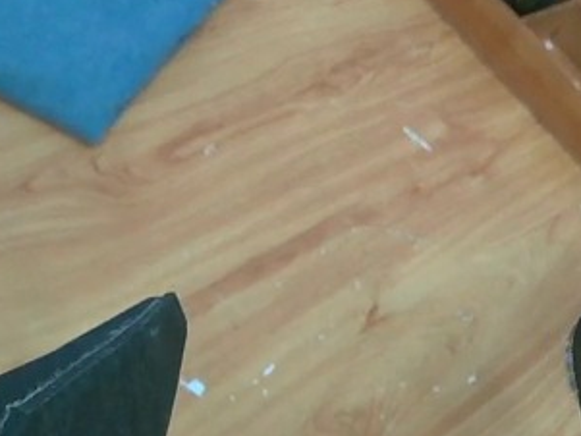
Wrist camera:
If I drew a straight line from pixel (311, 303) to pixel (47, 280), how long would it be in centimeters? Roughly is fine. Reply in plain English.
Answer: It's about 15 cm.
How far does pixel (460, 336) sit from pixel (78, 294) in centimeters? Roughly is fine. Reply in plain English.
Answer: Just about 23 cm.
Can you tell how far pixel (240, 394) is from the camera in centimeters? Roughly is fine. Reply in plain English.
Answer: It's about 41 cm away.
Judging by depth only, is pixel (311, 303) nearer to the viewer than pixel (170, 70)? (Y/N)
Answer: Y
Can you estimate how far pixel (284, 93) is from pixel (170, 70) in centimeters? Roughly is fine. Reply in plain English.
Answer: Approximately 8 cm.
As seen in the photo, which lies farther from the camera: pixel (47, 280) or pixel (284, 93)? Reply in plain English.
Answer: Pixel (284, 93) sits farther back.
